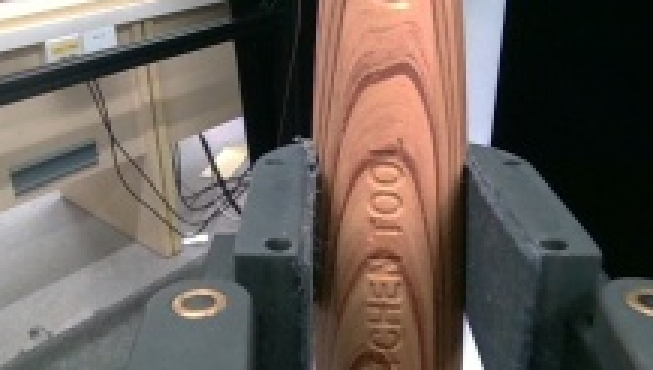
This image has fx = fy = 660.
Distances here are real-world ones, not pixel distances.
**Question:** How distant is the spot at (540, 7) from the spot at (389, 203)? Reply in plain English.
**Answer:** The segment joining the spot at (389, 203) and the spot at (540, 7) has a length of 115.7 cm.

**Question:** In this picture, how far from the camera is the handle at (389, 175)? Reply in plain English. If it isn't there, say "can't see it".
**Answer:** The distance from the camera to the handle at (389, 175) is 9.7 cm.

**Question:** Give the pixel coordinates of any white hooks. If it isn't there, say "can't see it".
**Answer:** can't see it

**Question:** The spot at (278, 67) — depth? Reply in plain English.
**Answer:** The spot at (278, 67) has a depth from the camera of 144.0 cm.

